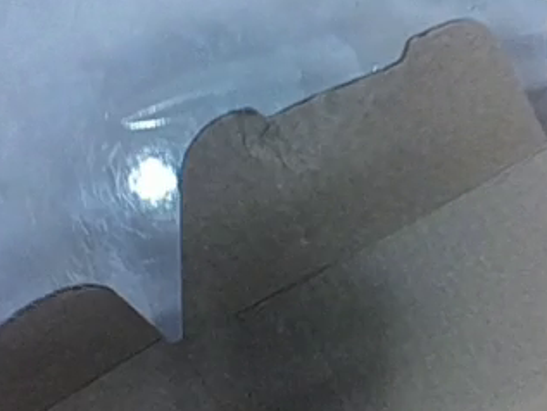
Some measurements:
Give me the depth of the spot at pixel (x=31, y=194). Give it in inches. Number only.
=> 6.4
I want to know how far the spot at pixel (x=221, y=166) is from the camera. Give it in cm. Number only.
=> 16.7
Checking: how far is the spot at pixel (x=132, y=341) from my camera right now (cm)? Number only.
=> 16.1
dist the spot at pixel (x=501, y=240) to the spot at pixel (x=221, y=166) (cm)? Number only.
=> 8.2
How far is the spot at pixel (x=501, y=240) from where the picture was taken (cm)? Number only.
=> 16.6
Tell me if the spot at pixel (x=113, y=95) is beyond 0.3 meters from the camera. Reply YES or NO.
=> NO
